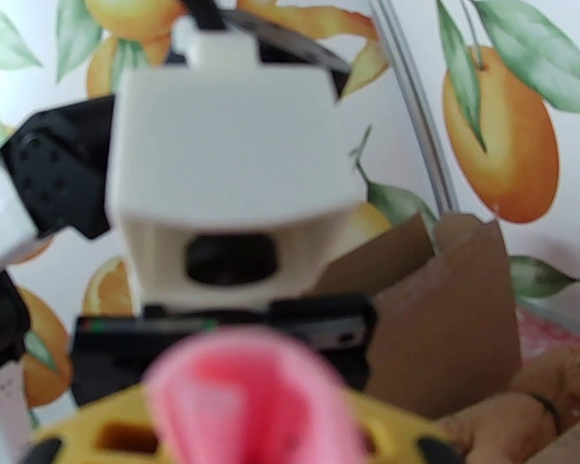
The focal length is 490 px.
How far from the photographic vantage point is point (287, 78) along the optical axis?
0.080 m

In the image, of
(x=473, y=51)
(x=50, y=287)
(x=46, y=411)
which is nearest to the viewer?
(x=473, y=51)

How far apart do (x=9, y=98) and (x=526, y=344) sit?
0.898 meters

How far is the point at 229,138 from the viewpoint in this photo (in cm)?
7.5

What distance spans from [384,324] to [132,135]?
416mm

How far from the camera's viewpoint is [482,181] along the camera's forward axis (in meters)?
0.742

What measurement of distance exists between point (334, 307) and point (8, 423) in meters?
0.400

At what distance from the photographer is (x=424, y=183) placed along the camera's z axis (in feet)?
2.847

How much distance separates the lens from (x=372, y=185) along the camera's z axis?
845mm

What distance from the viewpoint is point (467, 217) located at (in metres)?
0.528

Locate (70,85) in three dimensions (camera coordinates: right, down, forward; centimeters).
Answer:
(-35.8, -23.3, 69.7)

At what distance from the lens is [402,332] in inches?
18.27

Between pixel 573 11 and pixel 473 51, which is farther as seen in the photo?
pixel 473 51

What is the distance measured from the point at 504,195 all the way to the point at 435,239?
7.58 inches

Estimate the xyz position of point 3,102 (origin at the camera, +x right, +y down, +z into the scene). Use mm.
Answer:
(-482, -205, 677)

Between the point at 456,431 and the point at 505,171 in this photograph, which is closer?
the point at 456,431

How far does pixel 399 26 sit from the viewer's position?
0.767 metres

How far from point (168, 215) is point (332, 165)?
0.027 metres

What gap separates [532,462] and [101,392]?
265 millimetres

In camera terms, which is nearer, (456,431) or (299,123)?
(299,123)

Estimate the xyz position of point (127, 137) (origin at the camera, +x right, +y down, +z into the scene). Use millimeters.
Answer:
(-25, -14, 71)

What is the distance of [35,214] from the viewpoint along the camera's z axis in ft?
0.714

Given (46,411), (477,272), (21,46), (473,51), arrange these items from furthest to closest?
(46,411) → (21,46) → (473,51) → (477,272)
